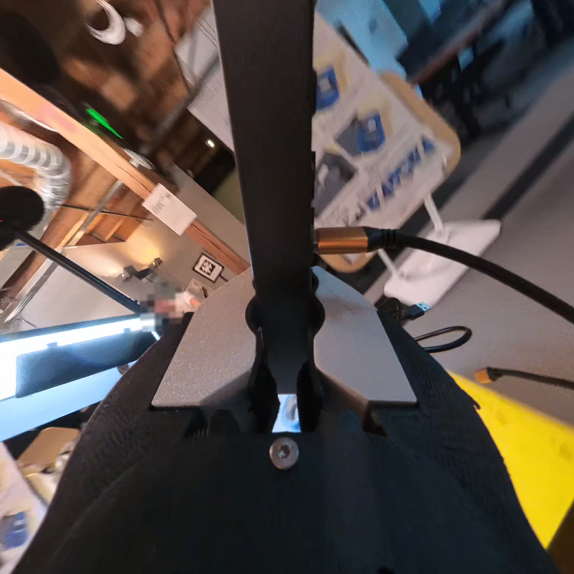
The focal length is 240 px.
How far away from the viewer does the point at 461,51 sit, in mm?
2302mm

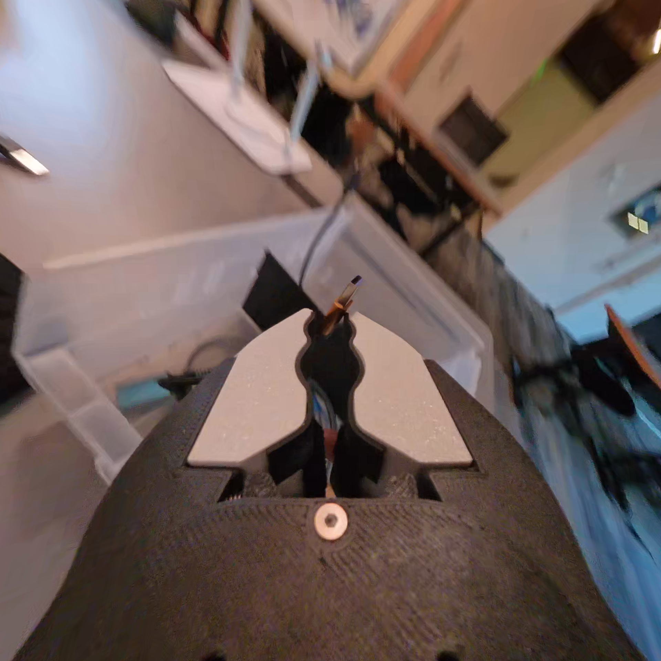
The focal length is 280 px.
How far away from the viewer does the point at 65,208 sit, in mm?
232mm

